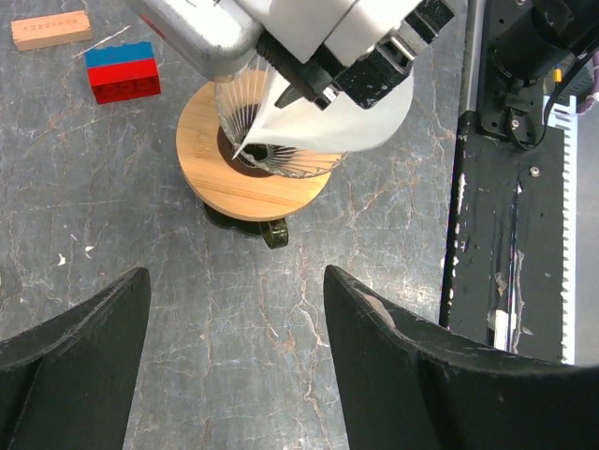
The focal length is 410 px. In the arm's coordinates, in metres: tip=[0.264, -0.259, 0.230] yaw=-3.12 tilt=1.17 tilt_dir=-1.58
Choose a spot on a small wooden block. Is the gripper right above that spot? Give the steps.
Small wooden block: at (61, 28)
Going straight down, the gripper lands at: (224, 318)
Offset right in the picture ≈ -0.164 m
Offset up in the picture ≈ 0.281 m
Picture right, in the arm's axes = (cos(yaw), sin(yaw)) = (cos(-3.12), sin(-3.12)) = (-1.000, -0.022)
Picture up, in the arm's axes = (-sin(yaw), cos(yaw)) = (0.022, -1.000)
Move = offset right × picture right + offset up × picture up = -0.164 × (-1.000, -0.022) + 0.281 × (0.022, -1.000) = (0.170, -0.277) m
New position = tip + move = (0.264, -0.259) + (0.170, -0.277) = (0.434, -0.536) m
Distance to move = √(0.170² + (-0.277)²) = 0.325 m
Lined up (within 0.02 m)? 0.325 ≥ 0.02, so no
